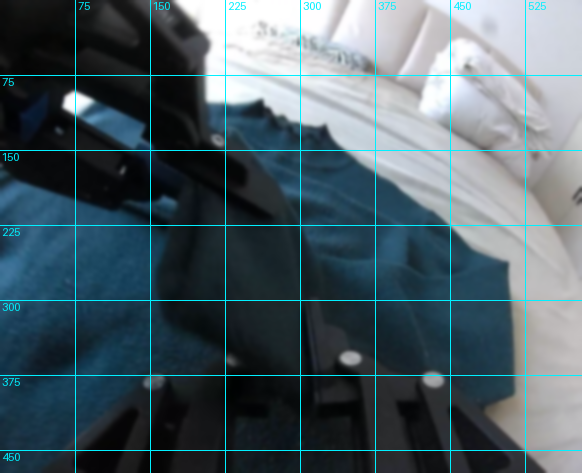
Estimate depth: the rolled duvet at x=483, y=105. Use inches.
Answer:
About 28.4 inches.
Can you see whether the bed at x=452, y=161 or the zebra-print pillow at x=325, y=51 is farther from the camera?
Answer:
The zebra-print pillow is more distant.
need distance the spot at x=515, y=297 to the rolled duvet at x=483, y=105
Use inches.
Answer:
Just about 33.1 inches.
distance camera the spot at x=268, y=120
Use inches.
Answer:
Around 9.9 inches.
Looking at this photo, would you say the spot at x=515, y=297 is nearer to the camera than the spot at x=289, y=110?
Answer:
yes
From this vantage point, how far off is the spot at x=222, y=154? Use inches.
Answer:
The depth is 3.6 inches.
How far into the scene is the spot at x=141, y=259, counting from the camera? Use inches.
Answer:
Looks like 5.3 inches.
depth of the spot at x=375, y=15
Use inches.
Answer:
The camera is 42.0 inches from the spot at x=375, y=15.
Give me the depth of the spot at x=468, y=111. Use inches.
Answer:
About 30.0 inches from the camera.
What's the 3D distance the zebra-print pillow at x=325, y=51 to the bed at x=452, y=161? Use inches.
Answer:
Around 36.5 inches.
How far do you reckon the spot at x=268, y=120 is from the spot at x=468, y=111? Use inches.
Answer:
Roughly 36.1 inches in a straight line.
